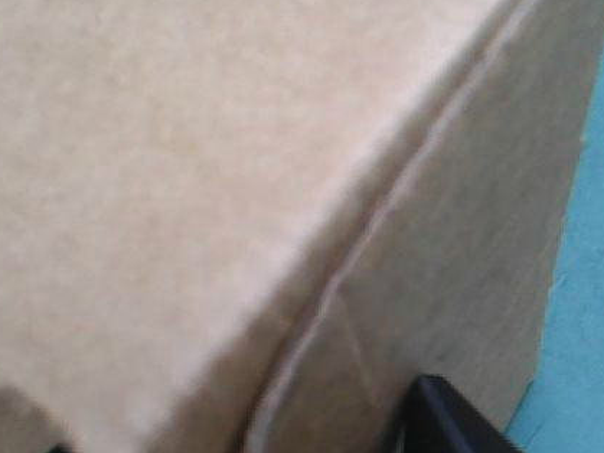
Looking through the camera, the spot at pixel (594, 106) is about 28.4 cm away.
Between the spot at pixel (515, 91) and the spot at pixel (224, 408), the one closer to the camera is the spot at pixel (224, 408).
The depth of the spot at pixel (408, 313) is 9.8 cm.
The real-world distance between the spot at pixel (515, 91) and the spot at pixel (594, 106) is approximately 20.8 cm.
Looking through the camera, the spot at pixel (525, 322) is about 18.1 cm away.
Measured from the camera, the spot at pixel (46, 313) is 7.0 cm away.
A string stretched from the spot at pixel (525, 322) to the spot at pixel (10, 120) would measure 13.8 cm.
